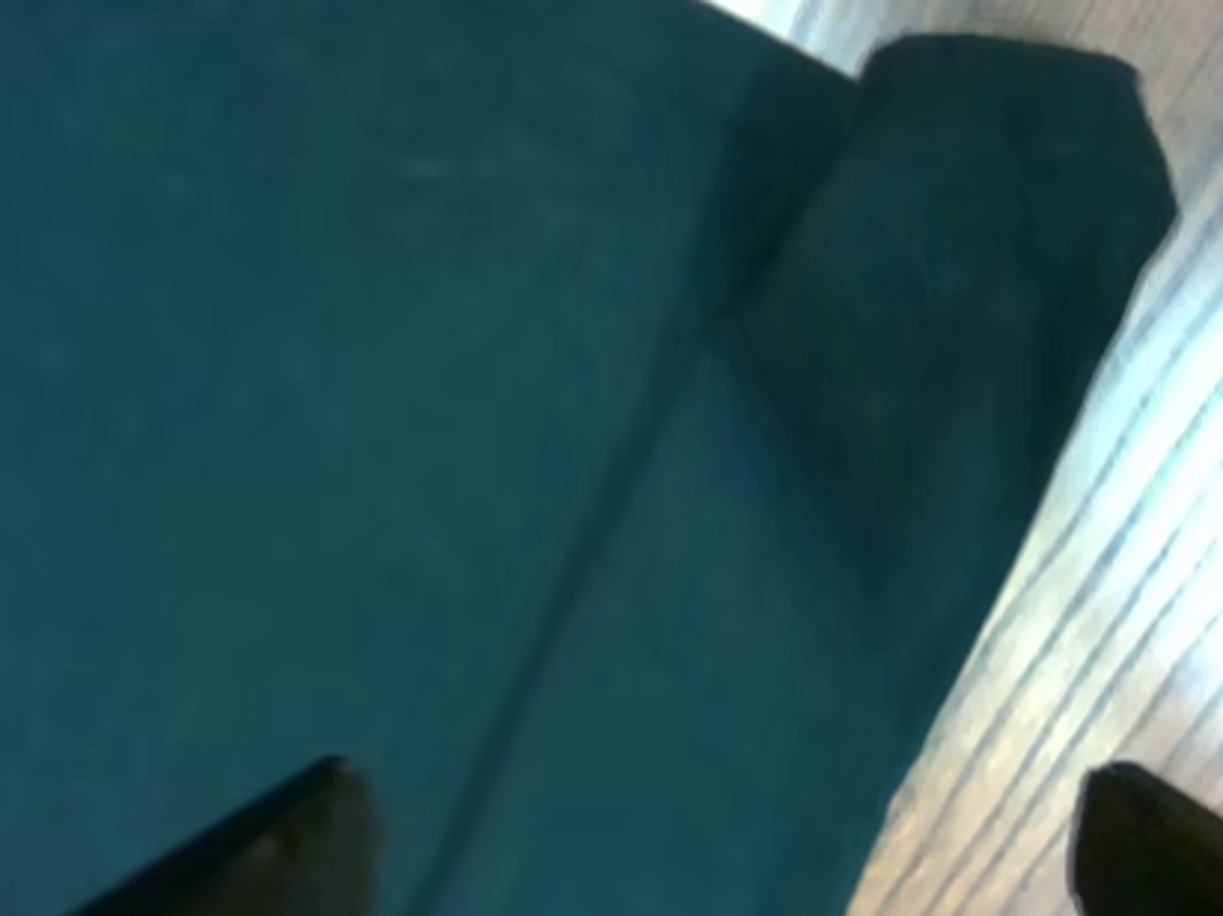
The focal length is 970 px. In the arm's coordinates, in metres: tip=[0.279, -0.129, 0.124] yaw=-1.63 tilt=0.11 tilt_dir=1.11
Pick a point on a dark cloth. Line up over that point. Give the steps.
Dark cloth: pixel (438, 352)
Going straight down, the gripper lands at: (789, 393)
Offset right in the picture ≈ -0.082 m
Offset up in the picture ≈ 0.007 m
Picture right, in the arm's axes = (cos(yaw), sin(yaw)) = (cos(-1.63), sin(-1.63)) = (-0.059, -0.998)
Picture up, in the arm's axes = (-sin(yaw), cos(yaw)) = (0.998, -0.059)
Move = offset right × picture right + offset up × picture up = -0.082 × (-0.059, -0.998) + 0.007 × (0.998, -0.059) = (0.012, 0.081) m
New position = tip + move = (0.279, -0.129) + (0.012, 0.081) = (0.291, -0.048) m
Length of the move = √(0.012² + 0.081²) = 0.082 m
Lined up before the move (within 0.02 m)? 0.082 ≥ 0.02, so no
